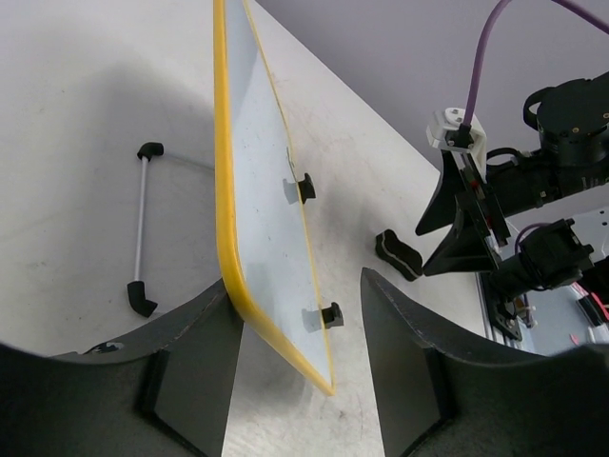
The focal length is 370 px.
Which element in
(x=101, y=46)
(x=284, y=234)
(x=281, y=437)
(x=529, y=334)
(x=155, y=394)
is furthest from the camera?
(x=529, y=334)

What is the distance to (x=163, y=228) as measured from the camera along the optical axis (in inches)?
11.47

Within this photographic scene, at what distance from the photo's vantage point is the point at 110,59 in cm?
35.3

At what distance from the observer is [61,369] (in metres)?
0.042

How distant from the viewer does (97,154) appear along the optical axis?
0.947 feet

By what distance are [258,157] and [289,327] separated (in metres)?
0.091

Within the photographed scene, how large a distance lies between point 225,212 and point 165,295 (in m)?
0.164

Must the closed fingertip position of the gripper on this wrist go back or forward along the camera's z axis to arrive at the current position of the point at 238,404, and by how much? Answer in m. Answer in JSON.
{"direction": "forward", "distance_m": 0.105}

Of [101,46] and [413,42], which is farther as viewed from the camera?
[413,42]

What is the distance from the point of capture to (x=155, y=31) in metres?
0.422

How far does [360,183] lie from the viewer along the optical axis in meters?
0.542

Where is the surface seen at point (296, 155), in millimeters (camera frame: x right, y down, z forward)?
(-14, -99, 470)

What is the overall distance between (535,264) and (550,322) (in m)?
0.251

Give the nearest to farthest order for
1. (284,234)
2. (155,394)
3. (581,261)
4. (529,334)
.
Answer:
(155,394) < (284,234) < (581,261) < (529,334)

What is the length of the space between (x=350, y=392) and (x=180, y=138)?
0.919ft

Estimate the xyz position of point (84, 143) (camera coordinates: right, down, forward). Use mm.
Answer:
(-173, -71, 287)

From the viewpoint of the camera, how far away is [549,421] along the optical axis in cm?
4.1

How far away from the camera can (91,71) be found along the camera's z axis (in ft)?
1.084

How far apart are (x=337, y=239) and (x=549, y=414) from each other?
0.389 meters

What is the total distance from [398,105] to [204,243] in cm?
61.7

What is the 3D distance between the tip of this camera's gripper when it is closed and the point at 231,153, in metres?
0.056

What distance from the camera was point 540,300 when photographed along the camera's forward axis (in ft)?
2.483

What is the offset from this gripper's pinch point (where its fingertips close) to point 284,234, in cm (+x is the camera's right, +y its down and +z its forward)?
(-1.3, -1.7, 7.9)

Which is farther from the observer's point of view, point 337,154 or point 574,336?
point 574,336

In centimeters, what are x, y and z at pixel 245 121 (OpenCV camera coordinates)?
(-3.1, -5.7, 18.7)

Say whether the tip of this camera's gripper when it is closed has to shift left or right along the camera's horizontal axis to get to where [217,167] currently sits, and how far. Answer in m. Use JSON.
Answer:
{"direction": "left", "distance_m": 0.031}

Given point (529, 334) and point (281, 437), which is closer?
point (281, 437)
